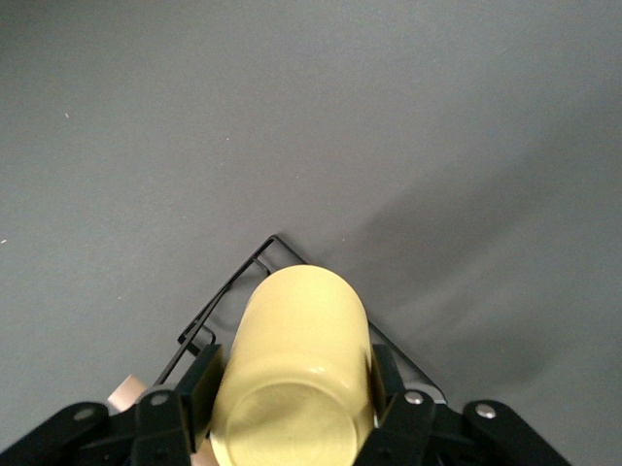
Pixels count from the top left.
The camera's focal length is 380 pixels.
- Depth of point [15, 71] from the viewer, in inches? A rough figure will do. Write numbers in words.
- twelve inches
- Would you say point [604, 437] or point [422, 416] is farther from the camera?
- point [604, 437]
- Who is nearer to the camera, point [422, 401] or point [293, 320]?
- point [422, 401]
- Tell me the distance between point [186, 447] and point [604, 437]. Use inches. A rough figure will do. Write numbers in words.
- eighteen inches
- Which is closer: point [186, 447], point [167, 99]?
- point [186, 447]
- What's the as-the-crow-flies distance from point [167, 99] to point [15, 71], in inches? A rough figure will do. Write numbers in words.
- five inches
